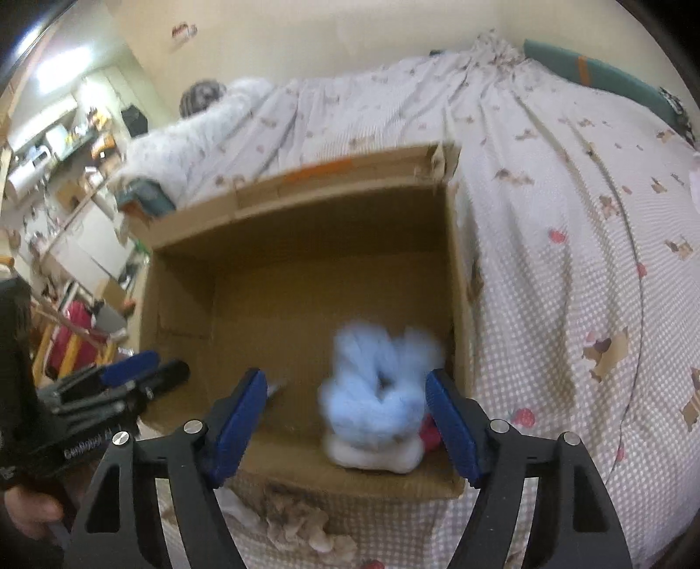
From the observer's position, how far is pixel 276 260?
0.907 feet

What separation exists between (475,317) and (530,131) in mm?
483

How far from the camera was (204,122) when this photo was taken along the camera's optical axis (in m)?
0.62

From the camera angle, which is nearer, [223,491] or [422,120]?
[223,491]

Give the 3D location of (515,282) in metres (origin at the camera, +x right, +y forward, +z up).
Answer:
(0.170, 0.236, 0.021)

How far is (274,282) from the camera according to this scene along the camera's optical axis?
288 mm

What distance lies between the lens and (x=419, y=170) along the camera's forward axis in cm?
29.3

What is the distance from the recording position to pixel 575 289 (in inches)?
7.58

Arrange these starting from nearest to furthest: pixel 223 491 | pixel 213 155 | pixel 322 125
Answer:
pixel 223 491 < pixel 213 155 < pixel 322 125

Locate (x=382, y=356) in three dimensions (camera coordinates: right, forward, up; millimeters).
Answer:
(27, 206, -41)

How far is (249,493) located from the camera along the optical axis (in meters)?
0.20

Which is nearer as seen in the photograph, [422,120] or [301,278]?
[301,278]

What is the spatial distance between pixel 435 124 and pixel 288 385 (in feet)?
1.94

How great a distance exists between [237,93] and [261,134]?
494 mm

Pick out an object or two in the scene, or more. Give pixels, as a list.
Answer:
- fluffy light-blue soft toy (376, 394)

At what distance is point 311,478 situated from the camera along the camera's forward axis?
147 mm

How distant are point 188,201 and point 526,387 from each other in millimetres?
701

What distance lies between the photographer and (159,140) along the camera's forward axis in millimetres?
547
